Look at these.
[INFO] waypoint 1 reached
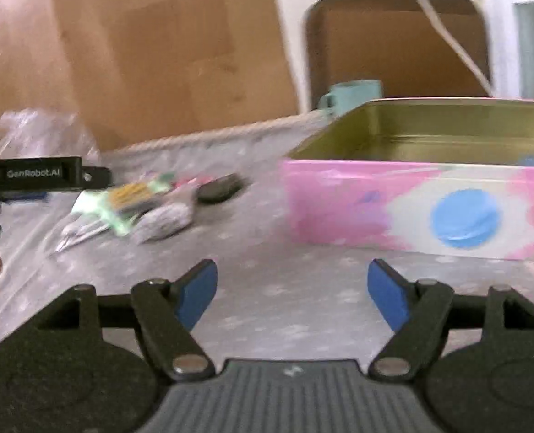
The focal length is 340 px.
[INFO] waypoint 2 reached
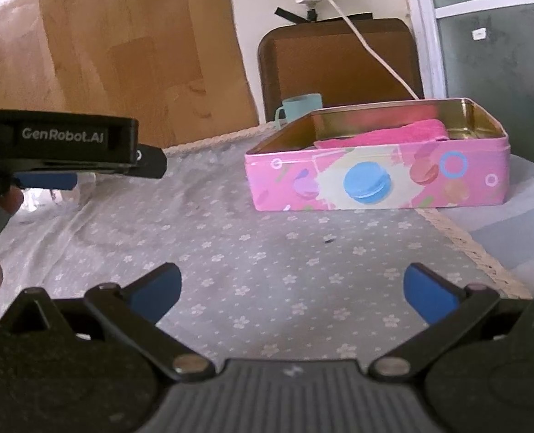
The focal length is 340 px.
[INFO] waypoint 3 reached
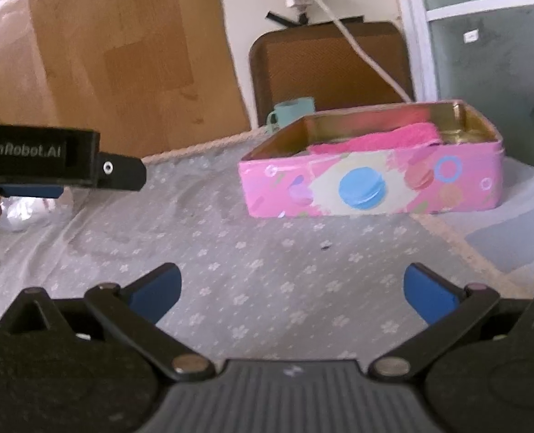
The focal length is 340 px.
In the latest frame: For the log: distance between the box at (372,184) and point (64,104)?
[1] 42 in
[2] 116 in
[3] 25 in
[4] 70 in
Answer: 3
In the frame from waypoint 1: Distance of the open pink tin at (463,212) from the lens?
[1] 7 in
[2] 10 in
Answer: 1
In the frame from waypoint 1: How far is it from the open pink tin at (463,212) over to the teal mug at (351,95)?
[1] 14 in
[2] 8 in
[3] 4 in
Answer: 1
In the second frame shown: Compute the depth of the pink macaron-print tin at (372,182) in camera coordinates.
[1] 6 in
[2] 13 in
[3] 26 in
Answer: 2
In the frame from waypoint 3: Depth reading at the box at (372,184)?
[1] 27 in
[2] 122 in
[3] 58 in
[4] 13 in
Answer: 4
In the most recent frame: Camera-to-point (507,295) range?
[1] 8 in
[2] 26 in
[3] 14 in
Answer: 1
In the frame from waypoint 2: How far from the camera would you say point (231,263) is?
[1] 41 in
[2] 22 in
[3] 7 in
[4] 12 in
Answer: 4
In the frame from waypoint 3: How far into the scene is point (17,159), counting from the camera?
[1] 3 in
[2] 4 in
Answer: 2
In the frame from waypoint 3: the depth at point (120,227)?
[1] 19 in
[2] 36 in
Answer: 1
